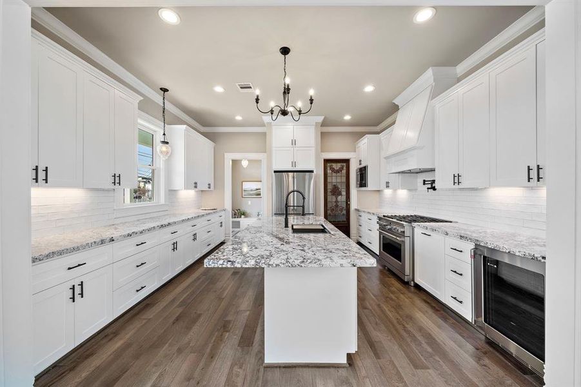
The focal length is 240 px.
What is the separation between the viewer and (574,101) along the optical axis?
114 centimetres

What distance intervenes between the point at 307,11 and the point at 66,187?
103 inches

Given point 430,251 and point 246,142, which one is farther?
point 246,142

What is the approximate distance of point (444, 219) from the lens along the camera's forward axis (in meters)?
3.38

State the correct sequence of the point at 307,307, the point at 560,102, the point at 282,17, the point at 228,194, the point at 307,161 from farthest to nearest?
the point at 228,194 > the point at 307,161 > the point at 282,17 > the point at 307,307 > the point at 560,102

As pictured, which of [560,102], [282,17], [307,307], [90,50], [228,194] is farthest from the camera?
[228,194]

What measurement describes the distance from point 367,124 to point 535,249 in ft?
15.1

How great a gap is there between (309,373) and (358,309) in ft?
3.71

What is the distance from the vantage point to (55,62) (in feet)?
6.47

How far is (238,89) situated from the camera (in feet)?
12.3

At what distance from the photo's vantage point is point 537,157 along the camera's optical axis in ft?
6.14

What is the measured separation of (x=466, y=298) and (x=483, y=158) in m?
1.37

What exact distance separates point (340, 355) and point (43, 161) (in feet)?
8.98

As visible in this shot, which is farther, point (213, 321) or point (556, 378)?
point (213, 321)

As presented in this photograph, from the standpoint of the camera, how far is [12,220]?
4.04ft

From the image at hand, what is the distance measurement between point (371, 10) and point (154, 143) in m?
3.77

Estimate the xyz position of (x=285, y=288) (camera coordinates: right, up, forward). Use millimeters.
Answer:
(-37, -685, 1716)

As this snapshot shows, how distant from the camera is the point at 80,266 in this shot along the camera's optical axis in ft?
6.27

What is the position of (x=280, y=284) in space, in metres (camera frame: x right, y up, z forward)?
(-0.07, -0.65, 1.71)

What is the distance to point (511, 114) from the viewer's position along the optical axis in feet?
6.81

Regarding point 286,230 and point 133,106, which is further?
point 133,106

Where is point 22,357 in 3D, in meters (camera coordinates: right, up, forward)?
(-1.43, -0.87, 1.27)

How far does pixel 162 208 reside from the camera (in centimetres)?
417
